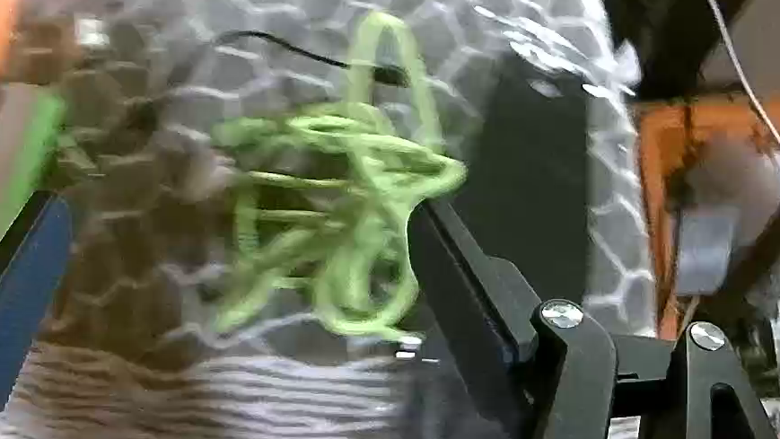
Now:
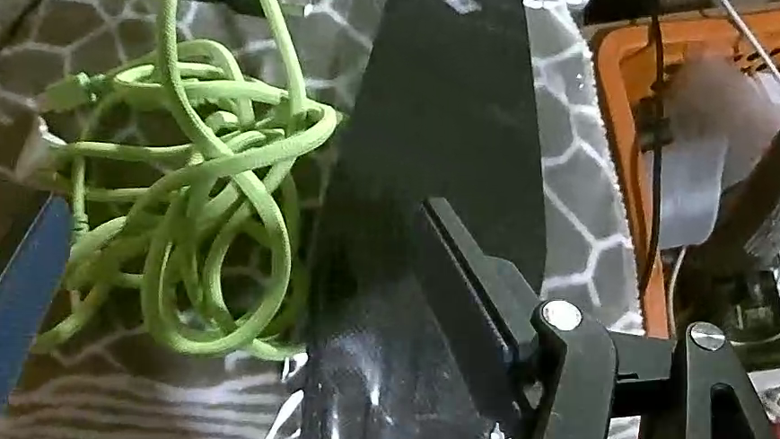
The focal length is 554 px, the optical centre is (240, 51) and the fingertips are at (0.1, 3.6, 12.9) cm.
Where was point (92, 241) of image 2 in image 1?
[261, 250]
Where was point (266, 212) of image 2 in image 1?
[399, 234]
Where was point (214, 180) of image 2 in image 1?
[363, 209]
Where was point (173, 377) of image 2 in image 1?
[309, 358]
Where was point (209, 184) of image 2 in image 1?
[360, 211]
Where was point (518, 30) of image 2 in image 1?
[580, 110]
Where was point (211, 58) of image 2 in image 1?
[362, 117]
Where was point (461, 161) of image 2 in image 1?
[526, 201]
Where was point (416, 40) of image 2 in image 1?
[502, 110]
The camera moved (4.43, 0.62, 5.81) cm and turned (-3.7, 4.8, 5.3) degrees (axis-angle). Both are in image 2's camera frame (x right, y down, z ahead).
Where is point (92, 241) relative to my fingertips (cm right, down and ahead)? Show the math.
Match in image 1: (261, 250)
Lens distortion: too large to triangulate
Depth ≈ 16.8 cm
Right of the camera ≈ -4.8 cm
Down from the camera ≈ 6.2 cm
From the fingertips = (right, down, depth) - fingertips = (-4.8, 6.2, 16.8) - (0.1, 3.6, 12.9) = (-4.9, 2.6, 3.9) cm
Would closing now pinch that exact spot? no
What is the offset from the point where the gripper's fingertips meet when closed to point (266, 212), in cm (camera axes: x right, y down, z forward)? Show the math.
Match in image 1: (399, 234)
Lens distortion: too large to triangulate
Depth ≈ 14.8 cm
Right of the camera = (x - centre x) · depth / focal length = (266 - 240) · 14.8 / 554 = 0.7 cm
Down from the camera = (y - centre y) · depth / focal length = (212 - 51) · 14.8 / 554 = 4.3 cm
From the fingertips = (right, down, depth) - fingertips = (0.7, 4.3, 14.8) - (0.1, 3.6, 12.9) = (0.6, 0.7, 1.9) cm
Would closing now pinch that exact spot? no
